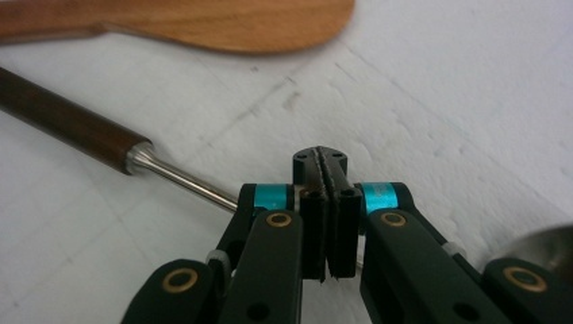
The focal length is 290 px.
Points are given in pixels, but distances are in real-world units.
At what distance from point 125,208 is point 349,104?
4.14 inches

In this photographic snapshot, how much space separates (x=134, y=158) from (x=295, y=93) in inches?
2.88

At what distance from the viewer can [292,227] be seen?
0.065m

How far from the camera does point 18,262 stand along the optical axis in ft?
0.385

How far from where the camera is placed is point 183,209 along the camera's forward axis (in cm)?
12.0

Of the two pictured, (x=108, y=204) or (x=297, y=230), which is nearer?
(x=297, y=230)

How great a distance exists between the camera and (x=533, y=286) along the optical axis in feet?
0.166

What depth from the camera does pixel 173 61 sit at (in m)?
0.145

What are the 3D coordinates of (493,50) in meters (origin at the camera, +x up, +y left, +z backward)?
(0.051, -0.095, -0.133)

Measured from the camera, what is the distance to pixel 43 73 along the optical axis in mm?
148

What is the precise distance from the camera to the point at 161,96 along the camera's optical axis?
138 mm

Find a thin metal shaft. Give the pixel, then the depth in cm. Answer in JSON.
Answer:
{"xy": [183, 178], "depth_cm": 12.1}

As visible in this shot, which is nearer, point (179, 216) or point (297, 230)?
point (297, 230)

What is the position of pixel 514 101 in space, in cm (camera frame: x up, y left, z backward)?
(2.5, -9.7, -12.5)

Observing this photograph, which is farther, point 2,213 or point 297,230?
point 2,213

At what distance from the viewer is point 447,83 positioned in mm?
130

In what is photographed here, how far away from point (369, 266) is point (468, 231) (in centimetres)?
6.1
